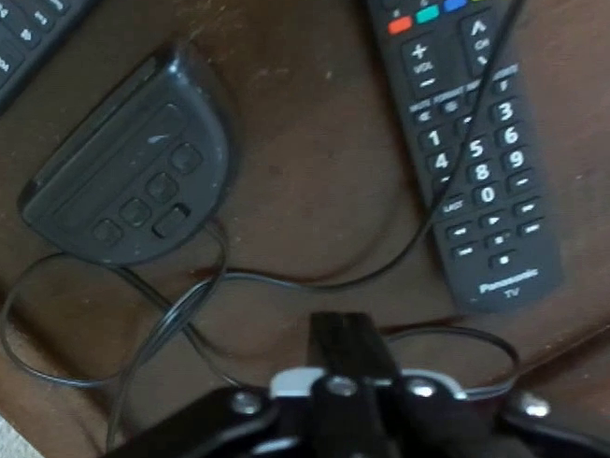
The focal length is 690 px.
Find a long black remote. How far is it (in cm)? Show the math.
Position in the image: (434, 5)
Opposite edges: (405, 132), (526, 101)
Span in the image = √((526 - 405)² + (132 - 101)²) = 125 px
Actual span ≈ 4.8 cm
Distance = focal length × actual span / span in the image = 690 × 4.8 / 125 = 26.5 cm
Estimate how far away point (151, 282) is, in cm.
33.8
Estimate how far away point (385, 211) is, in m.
0.323
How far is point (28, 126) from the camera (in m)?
0.307
